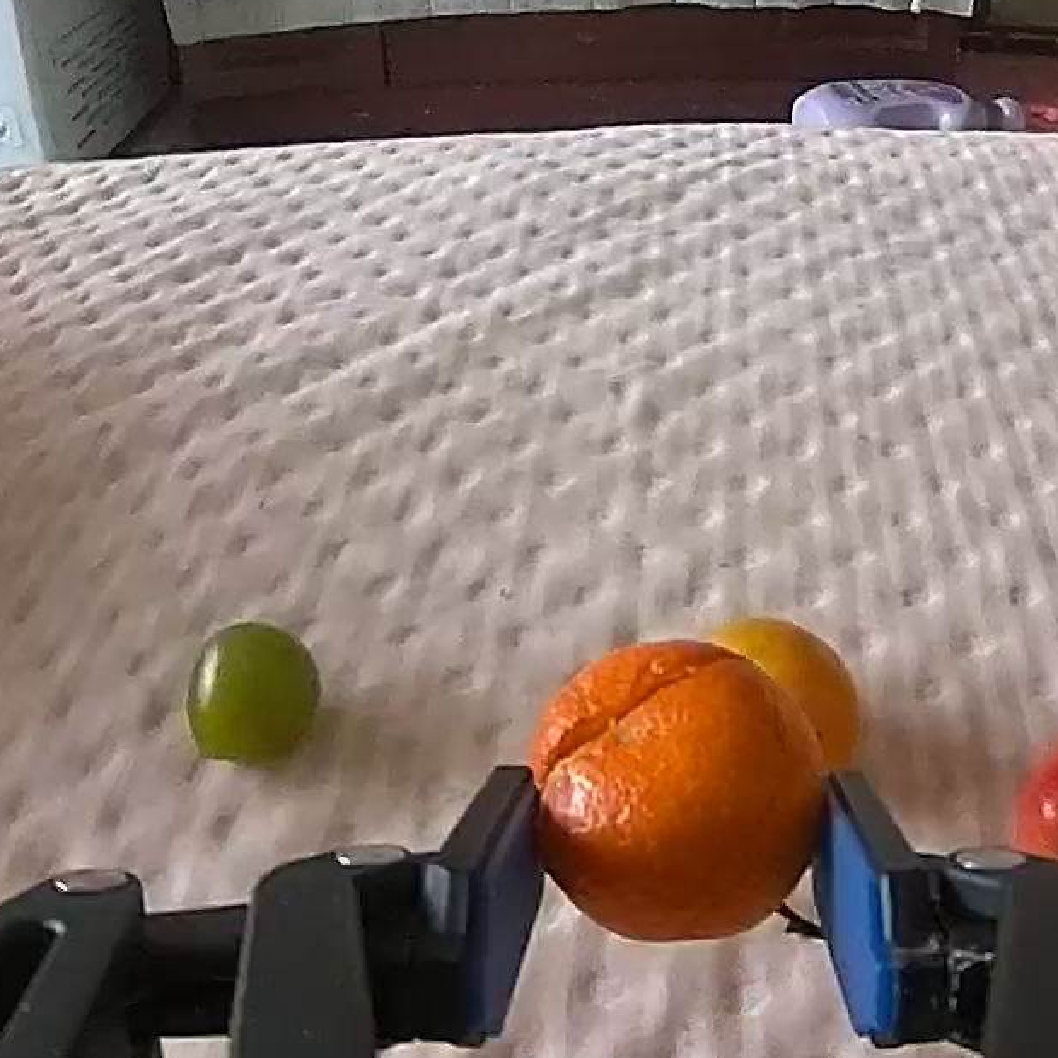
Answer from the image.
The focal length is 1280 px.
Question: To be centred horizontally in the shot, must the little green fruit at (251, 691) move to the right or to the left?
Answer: right

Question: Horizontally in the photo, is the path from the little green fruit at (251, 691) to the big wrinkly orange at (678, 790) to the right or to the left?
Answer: right

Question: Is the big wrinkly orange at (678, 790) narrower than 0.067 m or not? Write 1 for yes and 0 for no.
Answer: 1

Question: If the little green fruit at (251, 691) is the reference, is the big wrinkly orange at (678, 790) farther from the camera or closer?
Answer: closer

